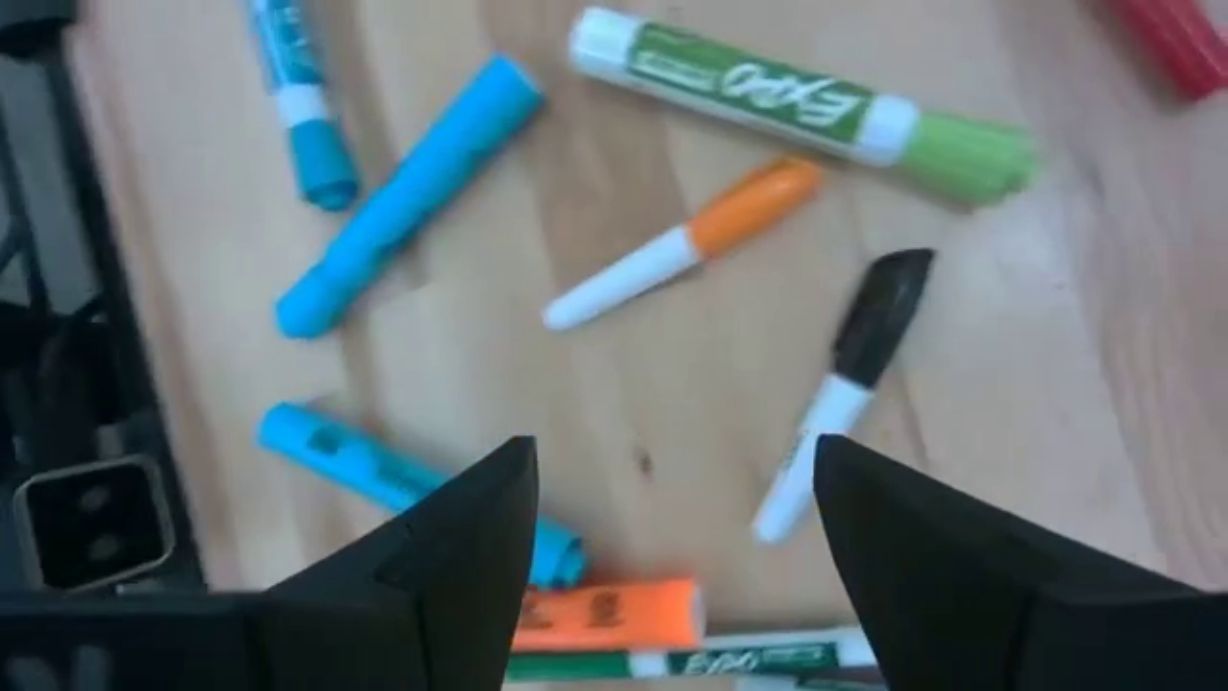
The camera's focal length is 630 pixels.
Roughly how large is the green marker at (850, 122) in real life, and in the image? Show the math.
True size ≈ 12.2 cm
Endpoints: (571, 40), (1029, 176)
Size in the image = √((1029 − 571)² + (176 − 40)²) = 478 px
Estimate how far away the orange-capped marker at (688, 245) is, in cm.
17.8
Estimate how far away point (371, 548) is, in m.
0.067
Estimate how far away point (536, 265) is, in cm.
19.6
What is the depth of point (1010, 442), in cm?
15.7
